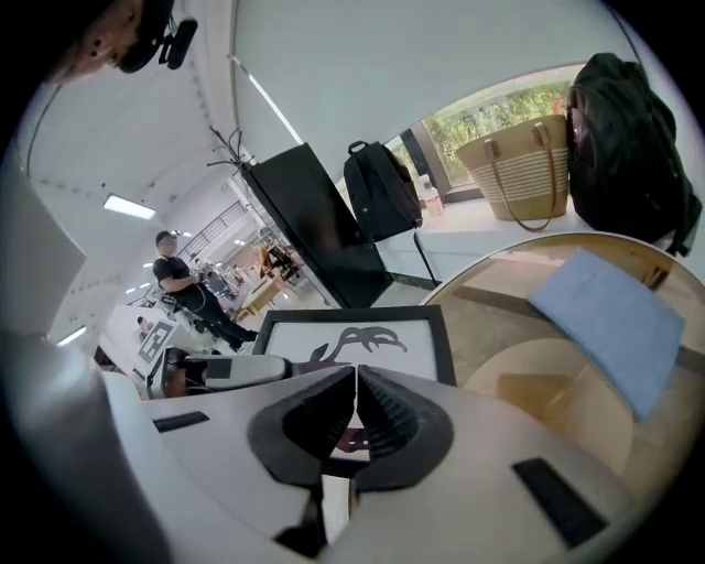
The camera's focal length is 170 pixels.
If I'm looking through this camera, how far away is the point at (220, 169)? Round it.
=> 110 inches
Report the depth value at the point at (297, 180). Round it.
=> 31 inches
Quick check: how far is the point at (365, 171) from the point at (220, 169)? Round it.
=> 171 inches
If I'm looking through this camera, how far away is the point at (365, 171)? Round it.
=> 29 inches
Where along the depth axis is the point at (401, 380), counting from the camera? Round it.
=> 3 inches
